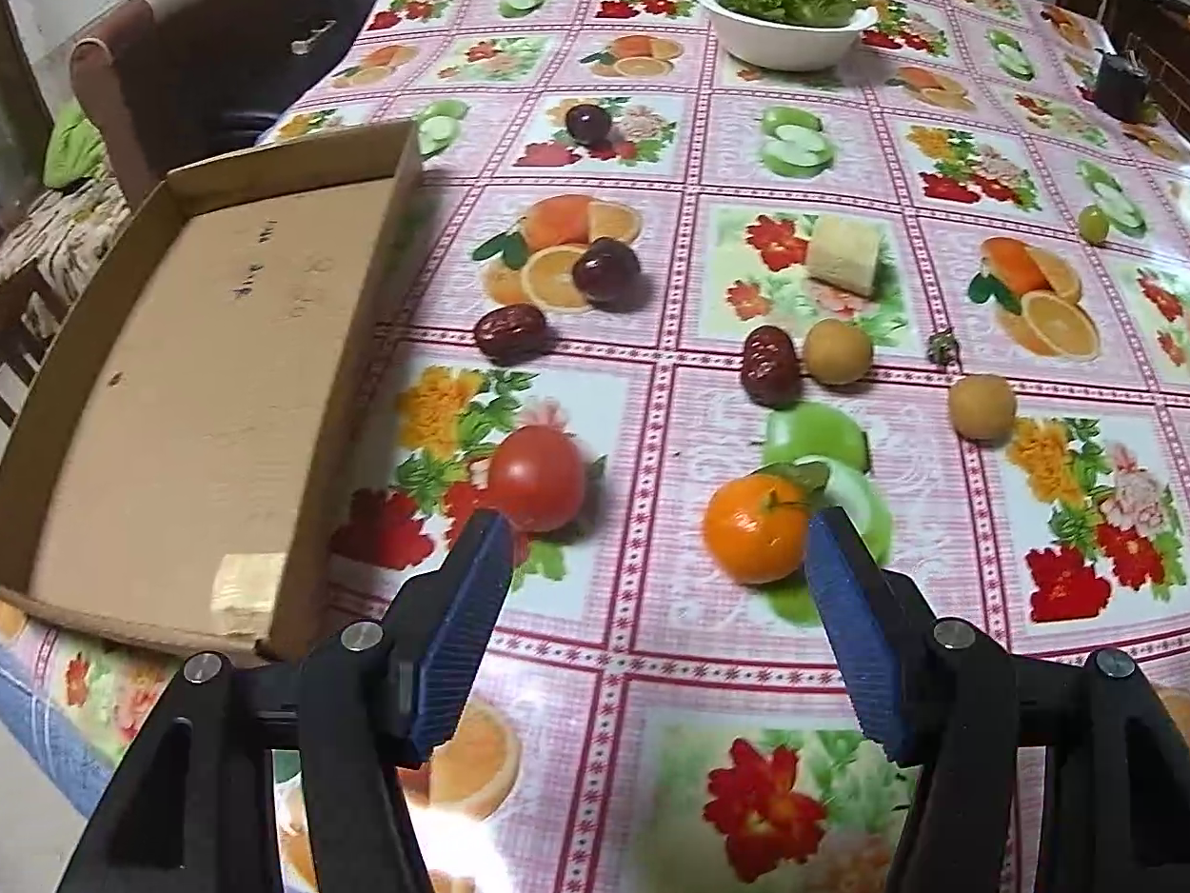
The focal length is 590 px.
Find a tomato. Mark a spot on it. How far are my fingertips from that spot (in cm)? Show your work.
Where the fingertips would meet: pixel (657, 519), depth ~ 13.1 cm
Tomato: pixel (536, 479), depth ~ 17.4 cm
Ahead = object depth - fingertip depth = 17.4 - 13.1 = 4.3 cm
Right of the fingertips ~ -3.7 cm
Down from the fingertips ~ -0.1 cm
Total distance = sqrt(ahead**2 + right**2 + down**2) = sqrt(4.3**2 + (-3.7)**2 + (-0.1)**2) = 5.7 cm
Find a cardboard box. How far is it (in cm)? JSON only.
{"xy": [182, 351], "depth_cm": 23.2}
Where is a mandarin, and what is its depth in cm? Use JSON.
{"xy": [757, 526], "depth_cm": 16.0}
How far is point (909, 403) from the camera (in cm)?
21.9
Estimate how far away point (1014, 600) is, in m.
0.162
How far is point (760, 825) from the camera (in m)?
0.123
